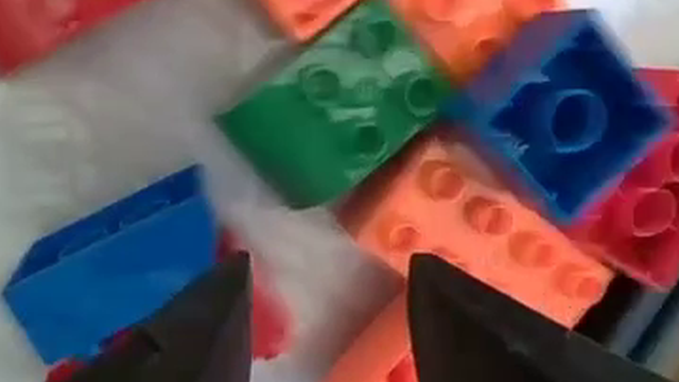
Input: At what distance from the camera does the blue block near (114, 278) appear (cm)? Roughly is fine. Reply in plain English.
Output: From where the picture was taken, the blue block near (114, 278) is about 12 cm away.
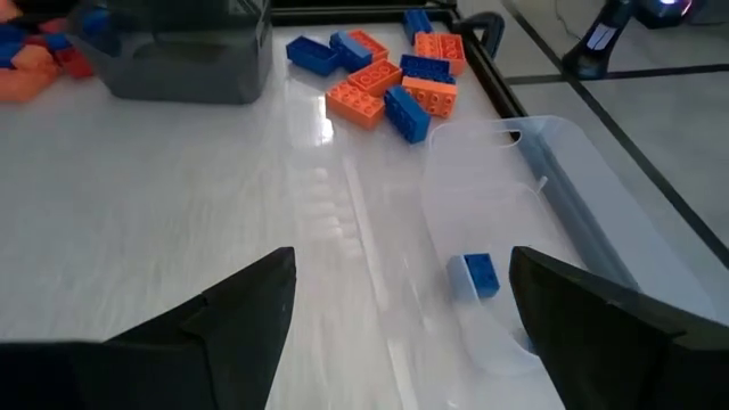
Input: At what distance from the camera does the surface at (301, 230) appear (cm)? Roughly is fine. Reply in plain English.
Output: From where the picture was taken, the surface at (301, 230) is about 34 cm away.
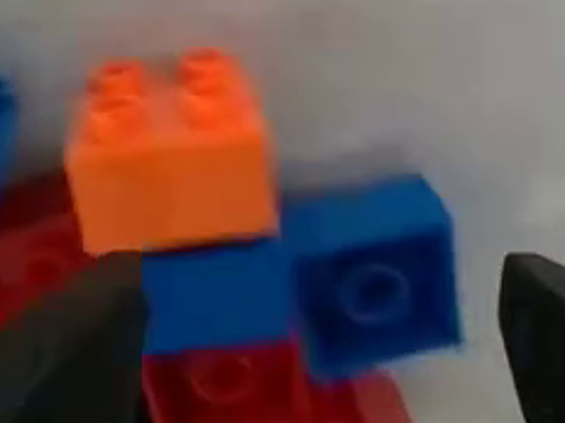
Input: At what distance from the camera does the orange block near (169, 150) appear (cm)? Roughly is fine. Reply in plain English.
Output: From where the picture was taken, the orange block near (169, 150) is about 12 cm away.
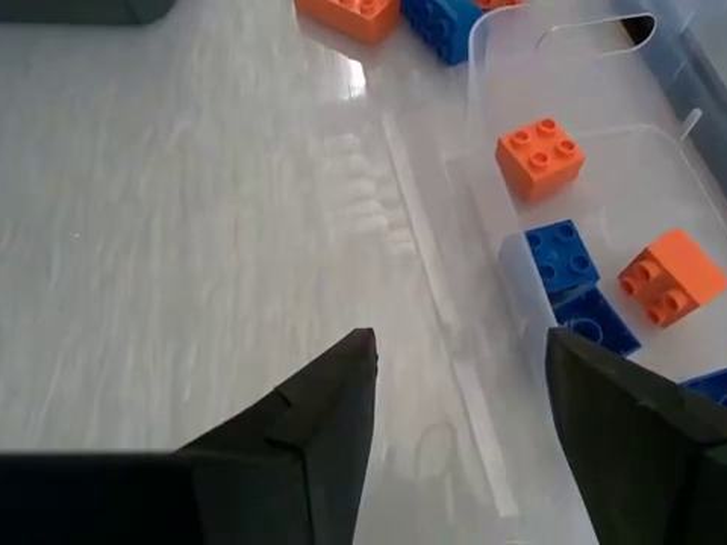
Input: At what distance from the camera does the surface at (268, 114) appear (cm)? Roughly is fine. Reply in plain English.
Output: From where the picture was taken, the surface at (268, 114) is about 29 cm away.
